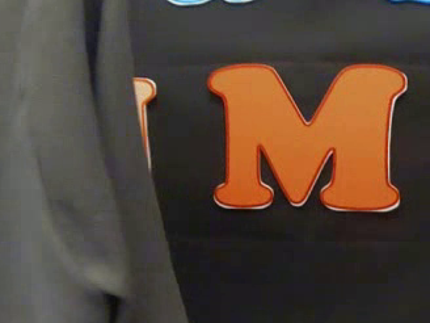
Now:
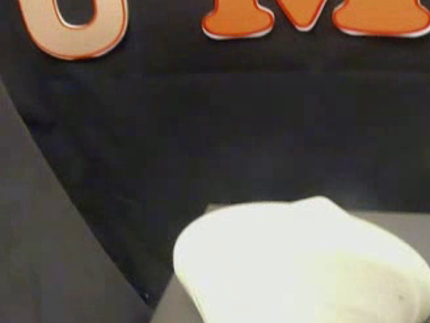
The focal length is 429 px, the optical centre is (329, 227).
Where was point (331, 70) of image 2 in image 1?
[318, 240]
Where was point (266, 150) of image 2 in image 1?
[261, 303]
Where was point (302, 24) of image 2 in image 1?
[295, 201]
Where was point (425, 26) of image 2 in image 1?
[393, 203]
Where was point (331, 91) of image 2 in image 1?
[317, 255]
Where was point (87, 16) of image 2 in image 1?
hidden
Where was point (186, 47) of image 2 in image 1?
[201, 212]
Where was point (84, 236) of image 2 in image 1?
out of view
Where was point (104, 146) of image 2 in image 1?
hidden
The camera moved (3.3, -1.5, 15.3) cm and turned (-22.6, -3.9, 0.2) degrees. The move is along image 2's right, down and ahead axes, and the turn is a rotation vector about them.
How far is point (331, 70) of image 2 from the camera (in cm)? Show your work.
Match in image 1: (318, 240)
Lens distortion: too large to triangulate
Depth ≈ 71.0 cm
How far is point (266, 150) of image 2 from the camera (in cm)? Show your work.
Match in image 1: (261, 303)
Lens distortion: too large to triangulate
Depth ≈ 82.7 cm
